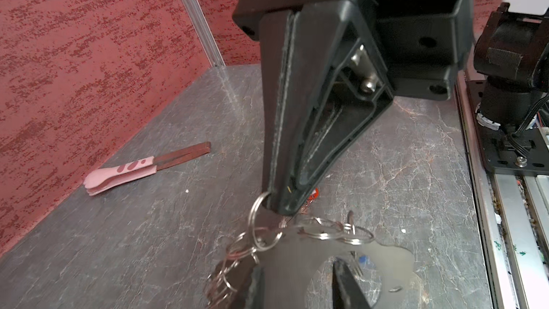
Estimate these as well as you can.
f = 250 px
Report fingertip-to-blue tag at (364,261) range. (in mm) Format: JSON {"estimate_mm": 213}
